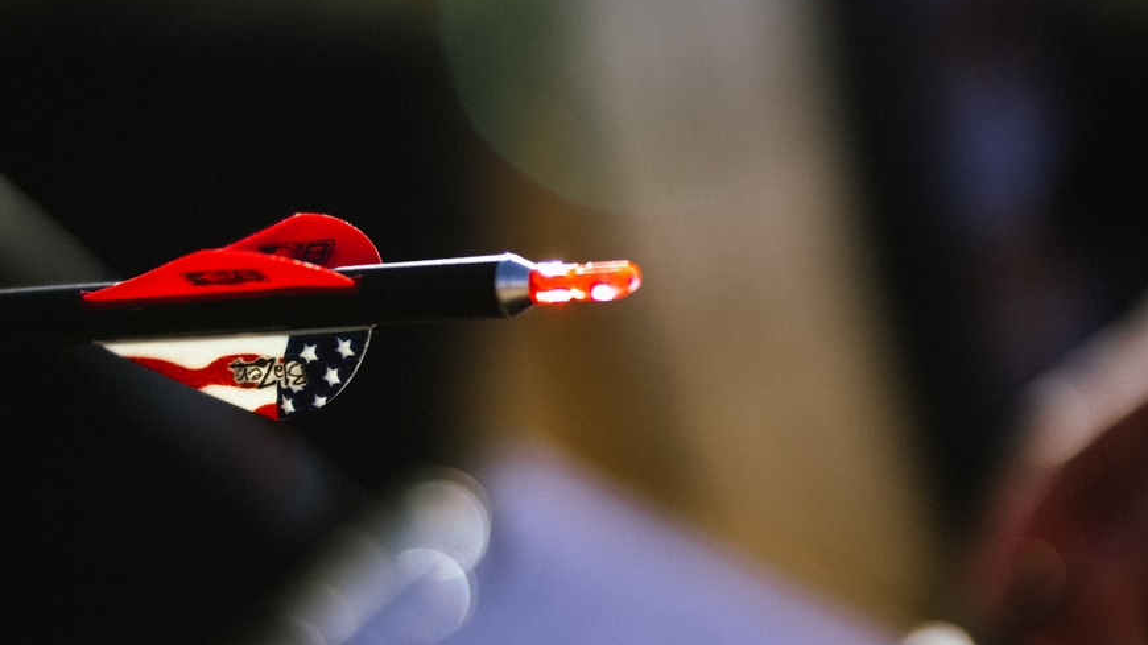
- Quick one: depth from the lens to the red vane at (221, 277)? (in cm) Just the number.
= 30.8
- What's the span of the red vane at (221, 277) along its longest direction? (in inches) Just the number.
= 2.0
